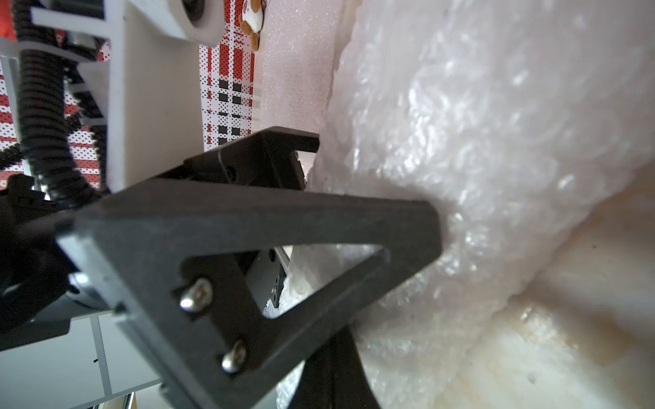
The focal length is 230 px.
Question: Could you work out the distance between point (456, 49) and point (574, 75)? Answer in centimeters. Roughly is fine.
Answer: 2cm

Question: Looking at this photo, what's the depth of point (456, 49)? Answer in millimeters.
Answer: 51mm

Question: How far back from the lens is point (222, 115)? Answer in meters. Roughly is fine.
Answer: 0.64m

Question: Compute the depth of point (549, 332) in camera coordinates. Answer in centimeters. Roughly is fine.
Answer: 9cm

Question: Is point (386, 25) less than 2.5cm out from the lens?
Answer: no

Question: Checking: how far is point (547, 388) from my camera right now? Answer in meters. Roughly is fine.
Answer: 0.09m

